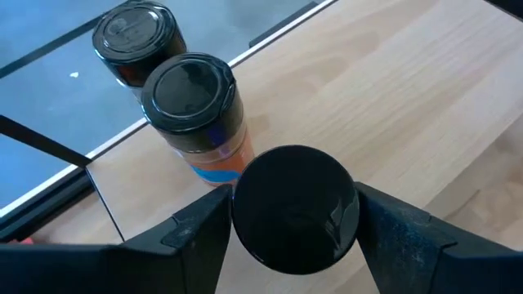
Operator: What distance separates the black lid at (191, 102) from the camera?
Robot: 113 mm
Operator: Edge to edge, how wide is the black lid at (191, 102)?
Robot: 41 mm
